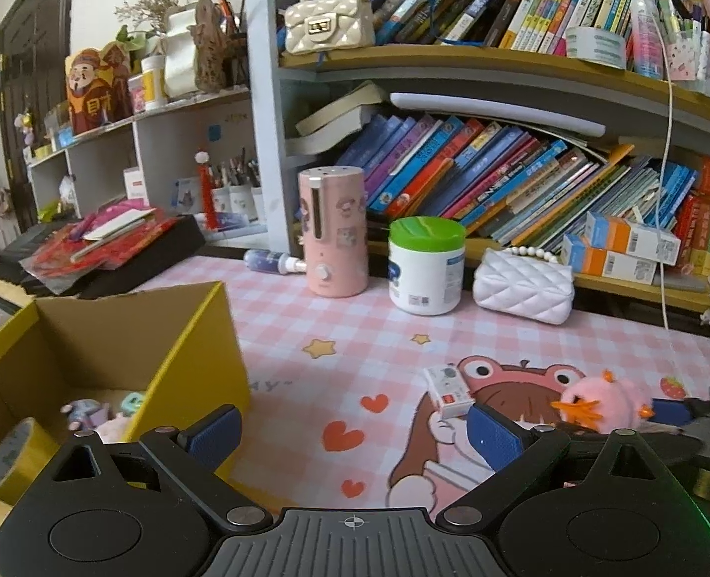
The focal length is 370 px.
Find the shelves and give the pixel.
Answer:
(503, 60)

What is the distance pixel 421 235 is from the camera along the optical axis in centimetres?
41.4

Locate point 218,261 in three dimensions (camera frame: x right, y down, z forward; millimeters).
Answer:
(-246, -51, 640)

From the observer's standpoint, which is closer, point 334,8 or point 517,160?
point 334,8

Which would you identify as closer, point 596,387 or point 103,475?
point 103,475

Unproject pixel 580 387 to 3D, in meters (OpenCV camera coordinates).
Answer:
(0.163, 0.068, 0.225)

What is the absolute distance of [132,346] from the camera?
0.299 metres

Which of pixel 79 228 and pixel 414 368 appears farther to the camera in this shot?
pixel 79 228

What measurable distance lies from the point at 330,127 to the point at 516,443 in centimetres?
52.3

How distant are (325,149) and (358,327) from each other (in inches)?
11.27

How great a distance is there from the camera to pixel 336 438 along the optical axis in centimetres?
28.2

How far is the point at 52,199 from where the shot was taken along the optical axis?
104.6cm

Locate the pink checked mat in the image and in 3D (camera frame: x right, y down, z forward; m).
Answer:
(454,323), at (0.117, 0.041, 0.426)

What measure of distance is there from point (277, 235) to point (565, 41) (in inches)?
20.44

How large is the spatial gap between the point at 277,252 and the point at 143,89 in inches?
20.76

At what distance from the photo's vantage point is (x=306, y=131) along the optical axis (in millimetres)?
548

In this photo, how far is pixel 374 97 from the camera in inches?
20.14

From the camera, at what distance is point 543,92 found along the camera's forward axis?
1.478ft

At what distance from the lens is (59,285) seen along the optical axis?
476 mm
